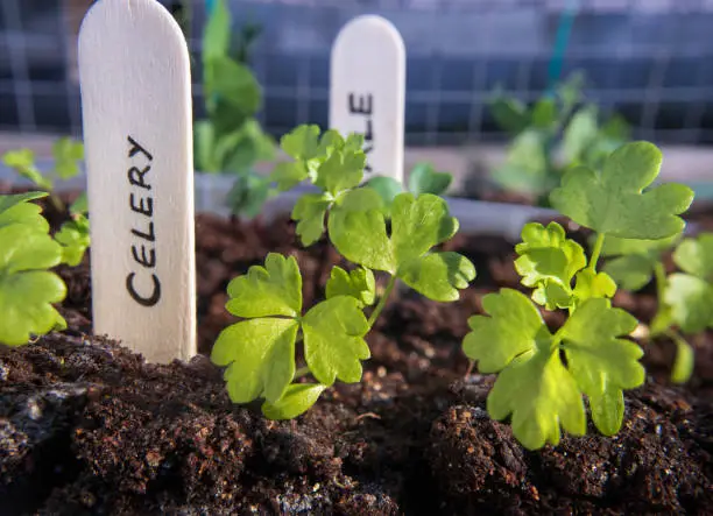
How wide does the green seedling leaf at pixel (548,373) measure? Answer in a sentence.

The estimated width of the green seedling leaf at pixel (548,373) is 0.028 m.

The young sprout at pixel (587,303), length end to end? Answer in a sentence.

Physically, the young sprout at pixel (587,303) is about 0.051 m in length.

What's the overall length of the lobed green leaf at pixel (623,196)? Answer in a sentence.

Measured end to end, the lobed green leaf at pixel (623,196) is approximately 0.024 m.

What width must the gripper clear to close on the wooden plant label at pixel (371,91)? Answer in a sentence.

Side to side, the width of the wooden plant label at pixel (371,91) is about 0.019 m.

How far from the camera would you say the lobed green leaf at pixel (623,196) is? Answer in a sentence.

The lobed green leaf at pixel (623,196) lies at roughly 0.187 m from the camera.

